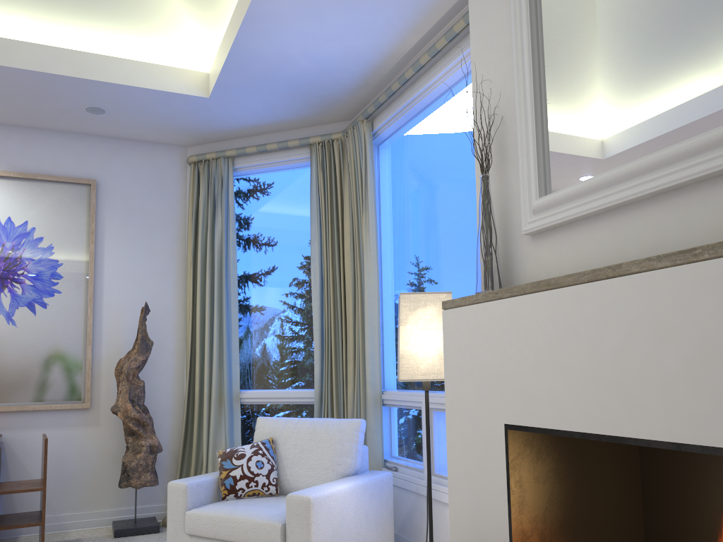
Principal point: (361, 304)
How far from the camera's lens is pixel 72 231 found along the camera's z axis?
3973 millimetres

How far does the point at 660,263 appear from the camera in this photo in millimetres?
1191

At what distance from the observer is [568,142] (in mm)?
1559

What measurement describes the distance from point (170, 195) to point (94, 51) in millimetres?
1048

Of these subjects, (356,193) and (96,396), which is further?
(96,396)

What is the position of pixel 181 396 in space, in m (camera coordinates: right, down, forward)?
(-1.19, 0.61, 4.14)

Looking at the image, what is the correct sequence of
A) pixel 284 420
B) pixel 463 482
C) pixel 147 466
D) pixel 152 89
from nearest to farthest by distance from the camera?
1. pixel 463 482
2. pixel 284 420
3. pixel 152 89
4. pixel 147 466

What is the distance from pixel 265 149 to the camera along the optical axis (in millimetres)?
4036

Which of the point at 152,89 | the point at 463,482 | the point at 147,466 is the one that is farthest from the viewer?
the point at 147,466

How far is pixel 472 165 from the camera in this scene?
280 cm

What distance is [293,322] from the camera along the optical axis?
401 centimetres

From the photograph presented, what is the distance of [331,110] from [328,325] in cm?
130

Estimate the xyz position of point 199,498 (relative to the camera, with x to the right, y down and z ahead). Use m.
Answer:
(-0.72, 0.87, 2.79)

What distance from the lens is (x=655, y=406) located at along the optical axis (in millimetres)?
1193

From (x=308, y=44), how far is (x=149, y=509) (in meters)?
2.95

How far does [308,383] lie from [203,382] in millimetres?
707

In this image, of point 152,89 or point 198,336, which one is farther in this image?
point 198,336

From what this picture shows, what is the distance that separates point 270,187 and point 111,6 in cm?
137

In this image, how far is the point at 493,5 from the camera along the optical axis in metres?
1.89

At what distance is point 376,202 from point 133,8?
65.9 inches

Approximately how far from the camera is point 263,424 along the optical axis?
3.16 meters

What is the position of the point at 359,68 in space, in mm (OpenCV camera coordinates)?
(-13, -1234, 3260)
